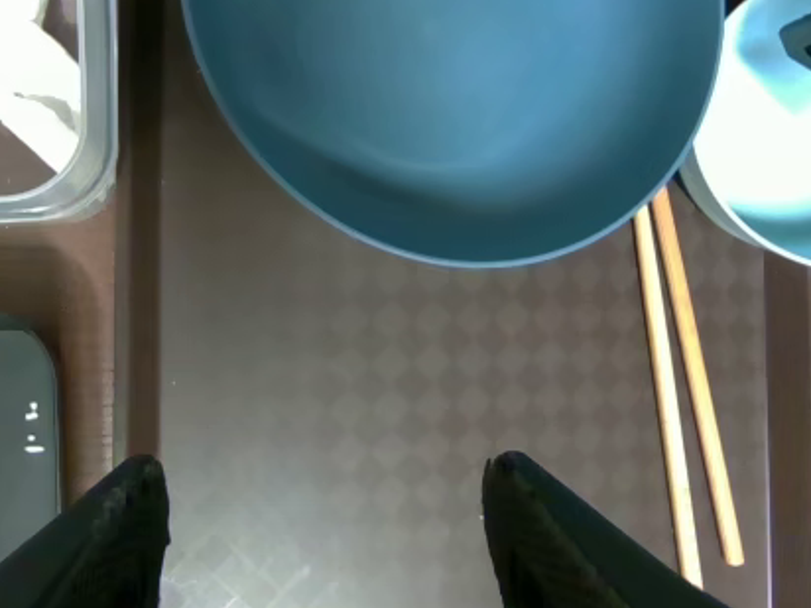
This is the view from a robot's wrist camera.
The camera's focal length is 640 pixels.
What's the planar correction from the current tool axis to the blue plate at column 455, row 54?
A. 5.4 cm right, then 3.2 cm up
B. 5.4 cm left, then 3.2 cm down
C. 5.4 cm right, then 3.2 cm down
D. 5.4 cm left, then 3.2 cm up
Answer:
A
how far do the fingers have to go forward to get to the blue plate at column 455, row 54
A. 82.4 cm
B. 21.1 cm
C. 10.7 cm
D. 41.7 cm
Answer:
B
